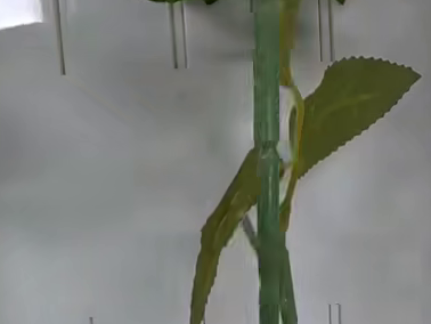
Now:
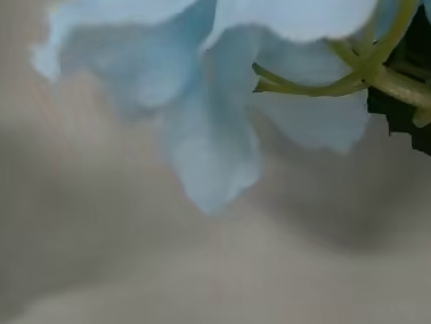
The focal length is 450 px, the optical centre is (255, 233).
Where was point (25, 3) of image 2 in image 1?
out of view
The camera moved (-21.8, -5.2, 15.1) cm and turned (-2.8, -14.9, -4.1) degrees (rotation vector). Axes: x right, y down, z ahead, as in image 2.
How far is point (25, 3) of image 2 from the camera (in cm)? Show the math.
In image 1: out of view, so can't triangulate
Depth ≈ 12.3 cm
